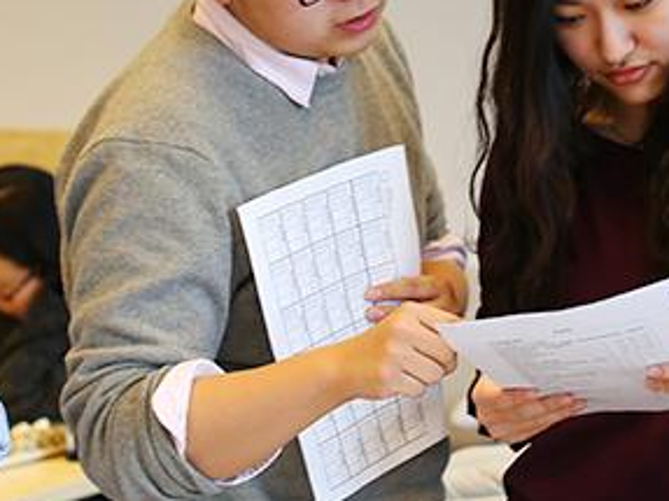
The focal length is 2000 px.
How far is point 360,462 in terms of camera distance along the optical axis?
1.82 metres

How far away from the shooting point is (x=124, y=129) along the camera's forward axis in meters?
1.73

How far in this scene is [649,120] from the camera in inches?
69.8

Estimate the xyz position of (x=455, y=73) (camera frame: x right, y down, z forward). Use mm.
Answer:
(272, -398, 4480)

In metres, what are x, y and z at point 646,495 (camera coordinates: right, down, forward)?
(0.27, 0.21, 1.74)

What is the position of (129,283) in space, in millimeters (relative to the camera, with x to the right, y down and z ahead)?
(-169, 26, 1686)

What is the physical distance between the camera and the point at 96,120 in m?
1.79

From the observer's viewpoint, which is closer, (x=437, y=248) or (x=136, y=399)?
(x=136, y=399)

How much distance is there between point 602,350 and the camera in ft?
5.11

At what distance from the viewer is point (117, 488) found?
5.60 feet

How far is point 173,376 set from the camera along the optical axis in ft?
5.42

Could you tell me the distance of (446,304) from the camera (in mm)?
1891

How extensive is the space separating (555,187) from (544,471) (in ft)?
0.84

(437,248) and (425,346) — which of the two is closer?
(425,346)

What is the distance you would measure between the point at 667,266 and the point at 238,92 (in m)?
0.41

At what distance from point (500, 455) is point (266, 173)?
1854 millimetres

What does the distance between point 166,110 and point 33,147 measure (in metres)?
3.19

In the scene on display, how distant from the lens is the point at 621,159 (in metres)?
1.78

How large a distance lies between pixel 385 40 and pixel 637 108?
31cm

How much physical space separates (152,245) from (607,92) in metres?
0.43
